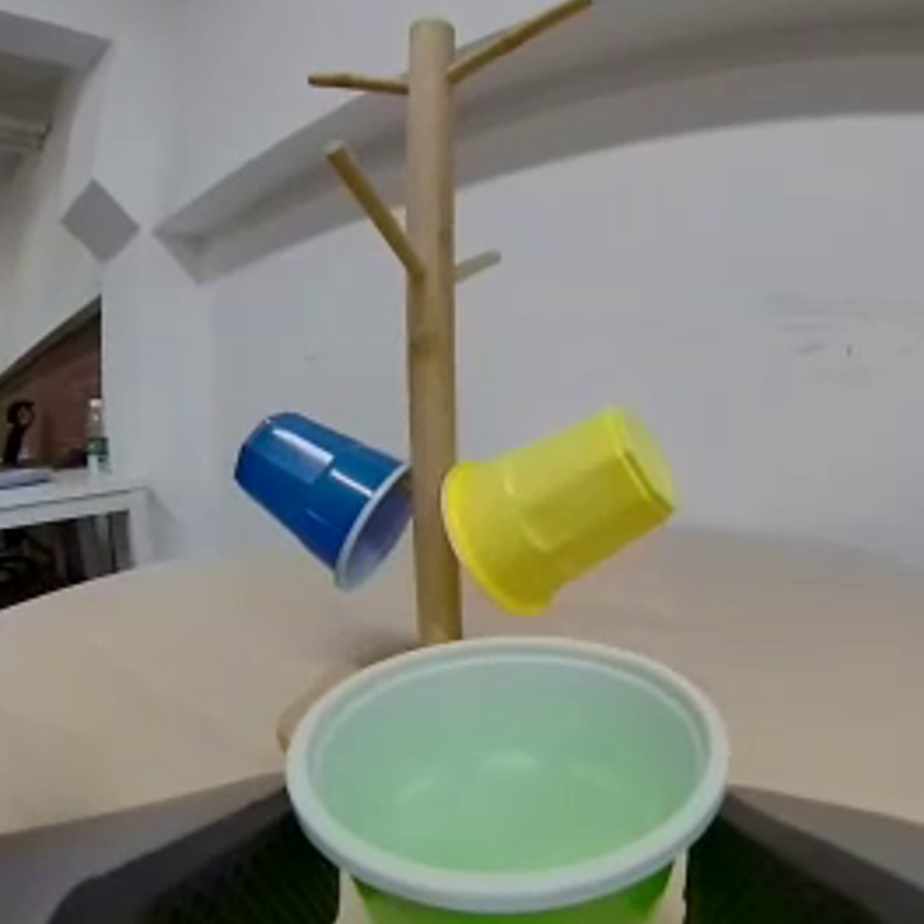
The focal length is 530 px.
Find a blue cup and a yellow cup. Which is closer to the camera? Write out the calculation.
Blue cup: at (337, 495), depth ≈ 22.3 cm
Yellow cup: at (554, 505), depth ≈ 19.2 cm
Comparison: 19.2 < 22.3
Answer: yellow cup
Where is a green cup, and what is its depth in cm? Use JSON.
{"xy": [509, 799], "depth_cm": 11.1}
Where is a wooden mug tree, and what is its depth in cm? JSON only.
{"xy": [421, 239], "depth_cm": 20.6}
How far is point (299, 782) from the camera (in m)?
0.086
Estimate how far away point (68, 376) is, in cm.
230.5
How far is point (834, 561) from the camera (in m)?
0.561
